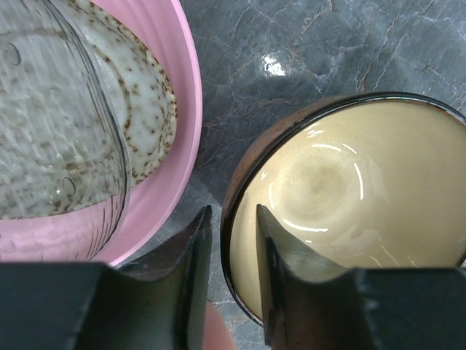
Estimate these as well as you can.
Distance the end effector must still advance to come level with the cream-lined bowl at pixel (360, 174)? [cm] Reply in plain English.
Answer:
The gripper's remaining advance to be level with the cream-lined bowl at pixel (360, 174) is 3.0 cm.
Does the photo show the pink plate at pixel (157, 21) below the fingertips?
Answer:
No.
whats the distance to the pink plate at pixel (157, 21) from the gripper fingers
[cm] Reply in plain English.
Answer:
The Euclidean distance from the gripper fingertips to the pink plate at pixel (157, 21) is 9.5 cm.
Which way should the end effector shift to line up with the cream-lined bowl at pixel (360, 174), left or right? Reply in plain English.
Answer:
To reach the cream-lined bowl at pixel (360, 174), the hand has to go right.
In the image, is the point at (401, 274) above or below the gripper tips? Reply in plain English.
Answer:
The point at (401, 274) appears below the gripper tips in the image.
